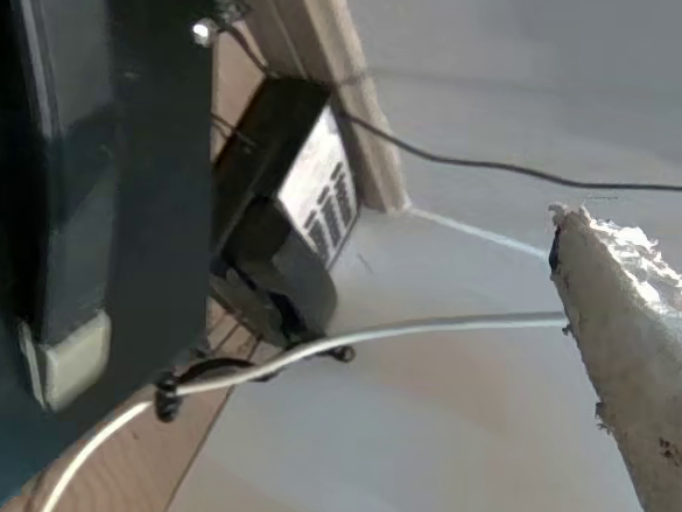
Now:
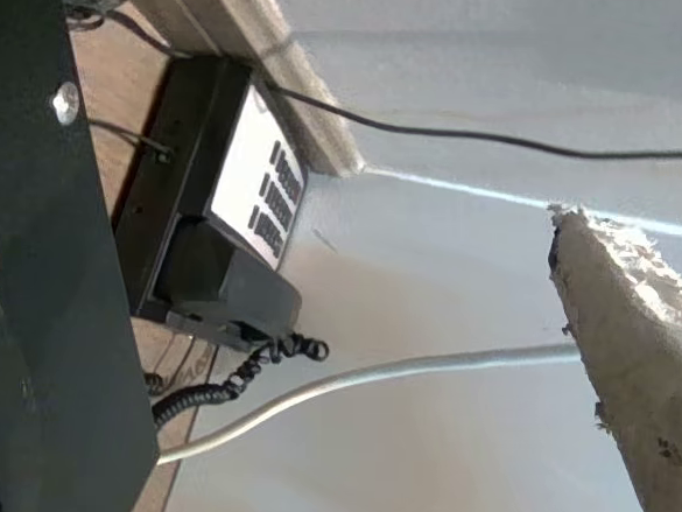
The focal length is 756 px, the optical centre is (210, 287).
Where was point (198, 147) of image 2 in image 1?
[277, 146]
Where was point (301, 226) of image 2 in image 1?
[347, 249]
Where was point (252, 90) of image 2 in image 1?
[327, 109]
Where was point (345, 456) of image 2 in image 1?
[352, 449]
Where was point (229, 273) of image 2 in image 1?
[283, 247]
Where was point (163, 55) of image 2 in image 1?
[261, 73]
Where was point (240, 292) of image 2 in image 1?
[290, 266]
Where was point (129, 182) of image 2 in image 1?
[220, 161]
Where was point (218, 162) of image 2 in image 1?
[291, 158]
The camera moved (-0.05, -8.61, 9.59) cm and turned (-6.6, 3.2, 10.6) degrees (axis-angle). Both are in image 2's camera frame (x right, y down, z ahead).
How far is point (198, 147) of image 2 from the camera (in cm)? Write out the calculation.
In image 1: (277, 146)
Lens distortion: small
Without the rotation = (277, 146) rotated by (6.6, -3.2, -10.6) degrees = (200, 48)
Shift in y = 48 - 147 = -99 px
Pixels from centre = 48 - 287 = -239 px
Depth = (focal length * move down - pixels from centre * move ahead) / shift = (756 * (-8.61) - (-239) * 9.59) / (-99) = (-6509.16 - (-2292.01)) / (-99) = -4217.15 / (-99) = 42.6 cm
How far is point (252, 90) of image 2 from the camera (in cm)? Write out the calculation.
In image 1: (327, 109)
Lens distortion: small
Without the rotation = (327, 109) rotated by (6.6, -3.2, -10.6) degrees = (244, 1)
Shift in y = 1 - 90 = -89 px
Pixels from centre = 1 - 287 = -286 px
Depth = (focal length * move down - pixels from centre * move ahead) / shift = (756 * (-8.61) - (-286) * 9.59) / (-89) = (-6509.16 - (-2742.74)) / (-89) = -3766.42 / (-89) = 42.3 cm
